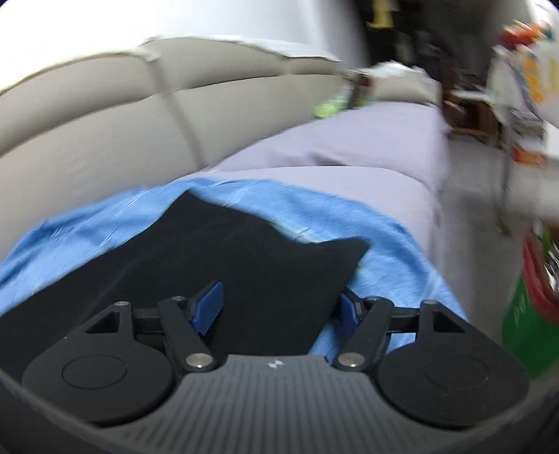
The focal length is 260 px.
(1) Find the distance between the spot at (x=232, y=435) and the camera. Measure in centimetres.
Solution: Close to 3.5 cm.
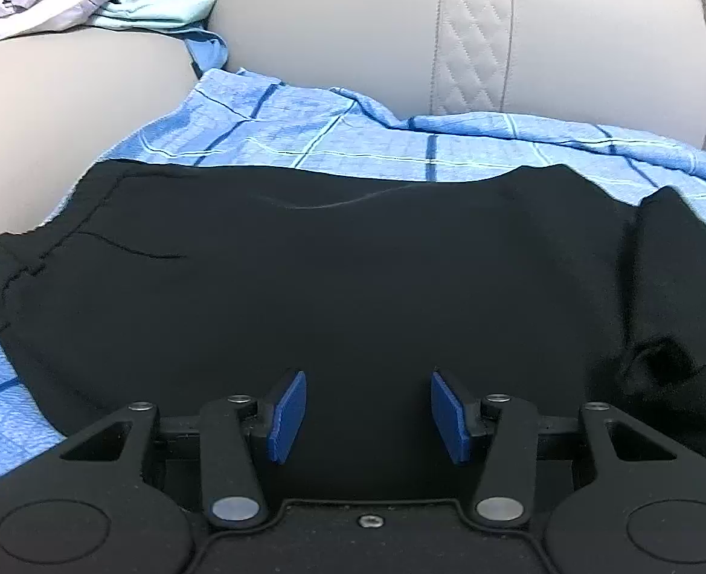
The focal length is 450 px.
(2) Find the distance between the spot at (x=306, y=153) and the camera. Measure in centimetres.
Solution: Close to 37.5 cm.
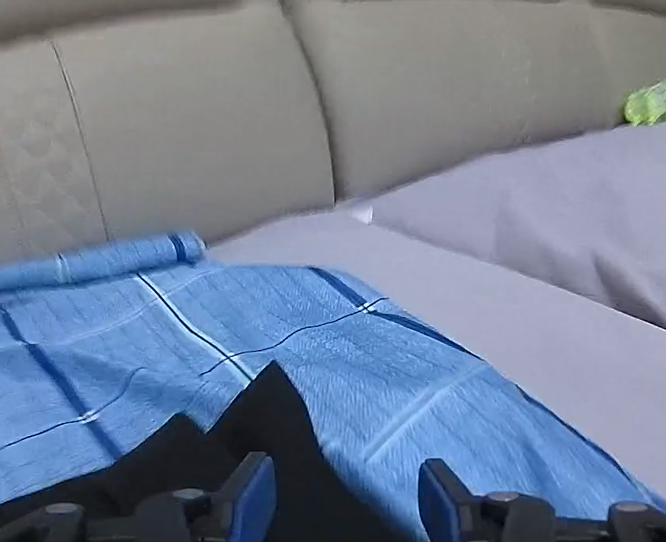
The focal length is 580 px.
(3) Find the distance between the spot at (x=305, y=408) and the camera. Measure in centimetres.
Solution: Close to 26.6 cm.
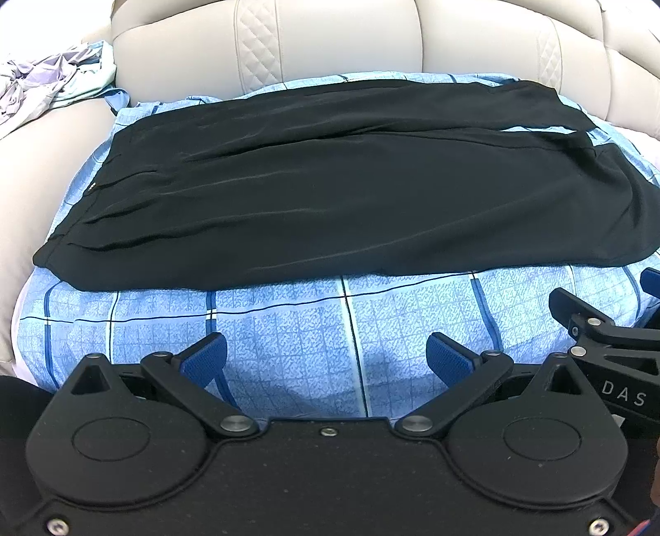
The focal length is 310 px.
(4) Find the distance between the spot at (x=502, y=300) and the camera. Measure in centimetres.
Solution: Close to 22.2 cm.
